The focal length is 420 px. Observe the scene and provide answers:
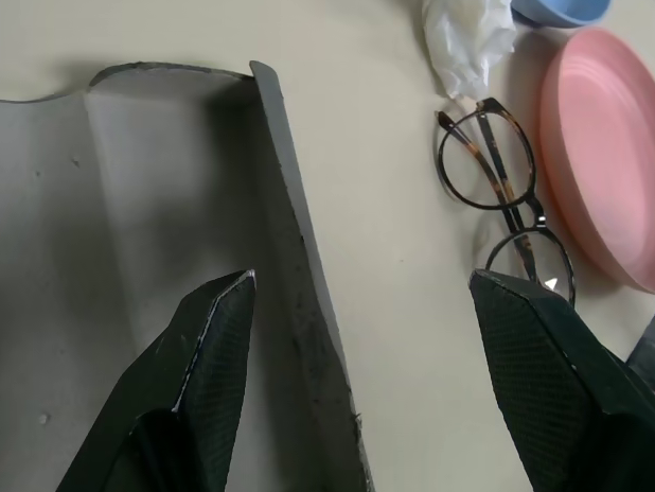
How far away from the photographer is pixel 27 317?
0.114m

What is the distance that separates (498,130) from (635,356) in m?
0.189

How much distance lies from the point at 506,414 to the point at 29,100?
6.08 inches

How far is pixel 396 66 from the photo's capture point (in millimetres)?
220

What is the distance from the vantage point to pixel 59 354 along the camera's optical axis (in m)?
0.116

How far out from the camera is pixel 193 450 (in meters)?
0.063

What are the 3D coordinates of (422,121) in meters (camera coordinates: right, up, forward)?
(0.050, 0.066, 0.222)

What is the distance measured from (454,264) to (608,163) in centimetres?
21.1

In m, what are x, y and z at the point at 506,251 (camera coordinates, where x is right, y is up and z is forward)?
(0.102, -0.003, 0.239)

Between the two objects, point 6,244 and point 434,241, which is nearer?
point 6,244

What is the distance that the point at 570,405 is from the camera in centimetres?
6.3

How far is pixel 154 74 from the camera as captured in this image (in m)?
0.130

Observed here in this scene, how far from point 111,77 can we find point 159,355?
101 mm

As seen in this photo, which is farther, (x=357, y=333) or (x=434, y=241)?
(x=434, y=241)

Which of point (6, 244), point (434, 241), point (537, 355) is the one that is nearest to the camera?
point (537, 355)

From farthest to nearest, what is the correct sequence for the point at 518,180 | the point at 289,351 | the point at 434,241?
the point at 518,180 > the point at 434,241 > the point at 289,351

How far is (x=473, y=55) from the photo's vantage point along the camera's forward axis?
222mm

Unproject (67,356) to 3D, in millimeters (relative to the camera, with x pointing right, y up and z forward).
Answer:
(-74, -32, 117)

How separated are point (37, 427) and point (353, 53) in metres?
0.193

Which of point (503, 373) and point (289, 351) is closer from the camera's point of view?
point (503, 373)

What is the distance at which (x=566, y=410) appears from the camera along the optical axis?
0.211 ft

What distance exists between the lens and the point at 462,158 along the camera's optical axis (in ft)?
0.769

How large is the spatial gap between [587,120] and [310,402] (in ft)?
1.018
